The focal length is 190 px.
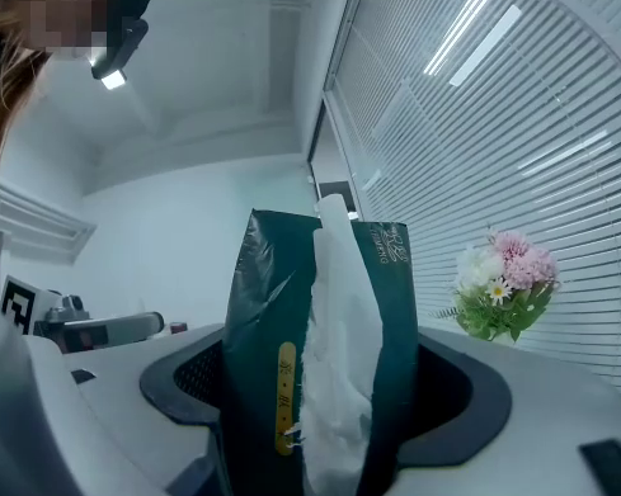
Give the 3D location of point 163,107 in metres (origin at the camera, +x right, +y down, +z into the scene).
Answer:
(-1.973, -1.800, 1.779)

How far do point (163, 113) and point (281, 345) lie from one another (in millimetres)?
3255

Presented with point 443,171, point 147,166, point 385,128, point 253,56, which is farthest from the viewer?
point 147,166

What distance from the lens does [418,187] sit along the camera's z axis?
2.040ft

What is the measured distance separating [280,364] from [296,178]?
85.02 inches

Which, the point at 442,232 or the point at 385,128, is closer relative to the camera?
the point at 442,232

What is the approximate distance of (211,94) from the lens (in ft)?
6.195

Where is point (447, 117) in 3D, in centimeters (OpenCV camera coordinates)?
(41.2, -38.5, 41.9)

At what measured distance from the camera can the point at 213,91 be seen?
186.0 cm

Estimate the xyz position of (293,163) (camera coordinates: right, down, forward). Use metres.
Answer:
(-0.197, -0.985, 2.086)

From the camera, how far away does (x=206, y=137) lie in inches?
82.56

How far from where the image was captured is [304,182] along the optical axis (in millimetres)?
2076

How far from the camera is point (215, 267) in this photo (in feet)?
6.050

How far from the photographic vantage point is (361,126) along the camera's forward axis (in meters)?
0.895

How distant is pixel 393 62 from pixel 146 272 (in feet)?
8.657

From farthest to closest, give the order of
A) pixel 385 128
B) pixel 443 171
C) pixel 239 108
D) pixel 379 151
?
pixel 239 108 > pixel 379 151 > pixel 385 128 > pixel 443 171

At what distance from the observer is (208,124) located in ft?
6.963

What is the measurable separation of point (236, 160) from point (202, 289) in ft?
4.781

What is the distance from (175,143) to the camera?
2.019 m

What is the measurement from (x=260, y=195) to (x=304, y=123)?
3.100 feet

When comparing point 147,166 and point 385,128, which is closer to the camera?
point 385,128

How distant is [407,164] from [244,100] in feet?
8.557

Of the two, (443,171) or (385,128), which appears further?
(385,128)
